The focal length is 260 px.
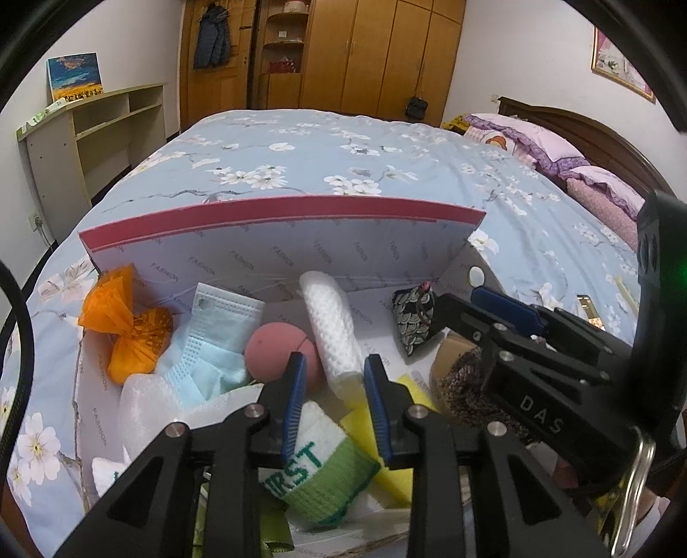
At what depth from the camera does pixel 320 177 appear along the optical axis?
1.216ft

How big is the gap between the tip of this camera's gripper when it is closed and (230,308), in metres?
0.062

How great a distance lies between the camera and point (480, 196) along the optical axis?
464 millimetres

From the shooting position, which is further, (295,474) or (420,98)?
(420,98)

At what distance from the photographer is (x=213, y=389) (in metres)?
0.121

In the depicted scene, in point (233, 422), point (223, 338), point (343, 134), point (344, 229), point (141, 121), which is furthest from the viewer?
point (141, 121)

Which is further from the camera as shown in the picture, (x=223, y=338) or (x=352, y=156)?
(x=352, y=156)

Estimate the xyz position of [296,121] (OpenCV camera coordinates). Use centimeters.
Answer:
(-12.2, -59.6, 76.4)

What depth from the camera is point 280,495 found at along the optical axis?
9.2 cm

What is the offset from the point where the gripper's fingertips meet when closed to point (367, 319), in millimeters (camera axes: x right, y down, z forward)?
(27, -15, 68)

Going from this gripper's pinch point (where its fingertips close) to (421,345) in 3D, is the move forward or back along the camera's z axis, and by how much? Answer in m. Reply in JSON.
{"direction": "forward", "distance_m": 0.043}

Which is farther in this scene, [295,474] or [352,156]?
[352,156]

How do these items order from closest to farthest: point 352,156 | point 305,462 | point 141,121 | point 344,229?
point 305,462 → point 344,229 → point 352,156 → point 141,121

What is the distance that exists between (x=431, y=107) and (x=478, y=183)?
2597 millimetres

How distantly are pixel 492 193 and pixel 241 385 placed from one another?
0.607m

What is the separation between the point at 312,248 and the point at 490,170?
0.897m

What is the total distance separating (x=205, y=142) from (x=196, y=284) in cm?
54.5

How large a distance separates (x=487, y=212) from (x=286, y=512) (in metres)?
0.511

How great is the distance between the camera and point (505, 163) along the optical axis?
2.707ft

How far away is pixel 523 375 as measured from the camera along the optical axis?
0.072m

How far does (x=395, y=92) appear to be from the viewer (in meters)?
2.105

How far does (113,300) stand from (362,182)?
0.364 metres

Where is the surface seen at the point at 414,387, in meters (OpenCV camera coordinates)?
(0.050, 0.057, 0.147)

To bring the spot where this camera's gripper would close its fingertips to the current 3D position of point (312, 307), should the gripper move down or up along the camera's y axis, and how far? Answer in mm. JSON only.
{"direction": "up", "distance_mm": 27}

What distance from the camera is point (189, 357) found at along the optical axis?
0.423ft

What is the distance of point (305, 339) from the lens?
0.141 meters

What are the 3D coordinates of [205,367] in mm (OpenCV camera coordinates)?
(-69, 40, 127)
